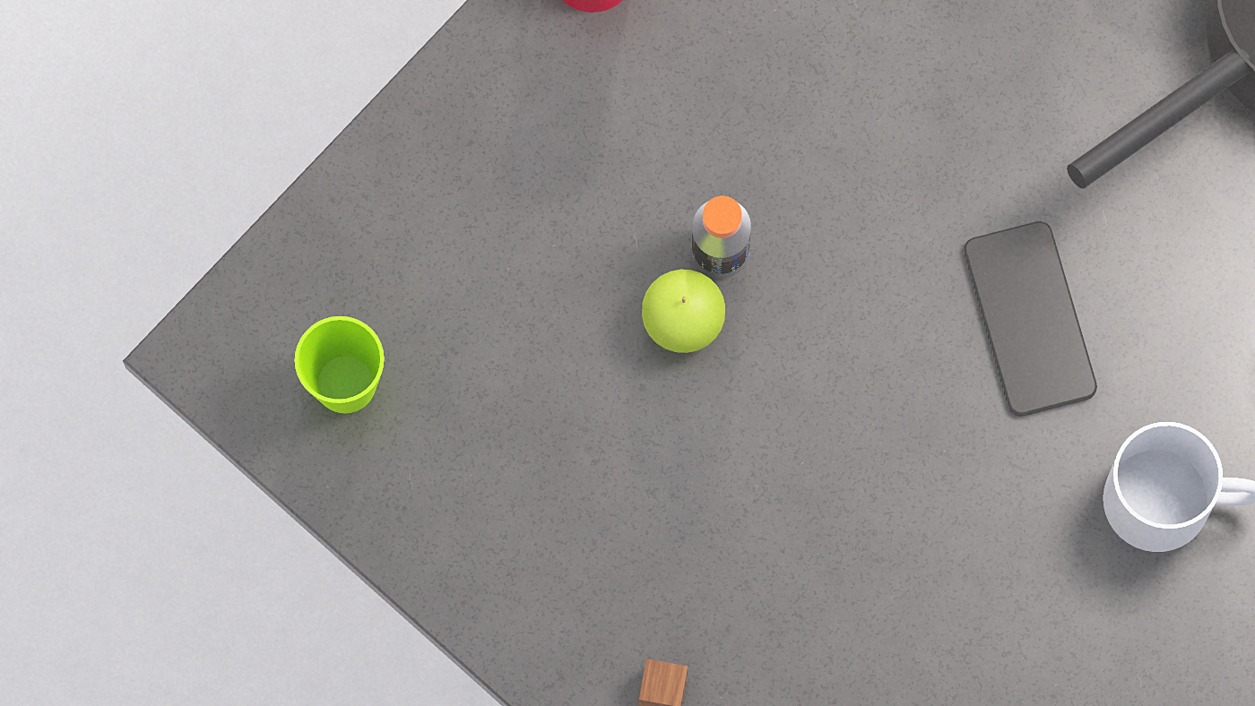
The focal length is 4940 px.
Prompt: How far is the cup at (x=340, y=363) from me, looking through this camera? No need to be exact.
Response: 3.8 metres

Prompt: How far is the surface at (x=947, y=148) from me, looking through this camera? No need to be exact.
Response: 3.9 metres

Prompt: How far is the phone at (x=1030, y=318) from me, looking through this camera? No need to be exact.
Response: 3.8 metres

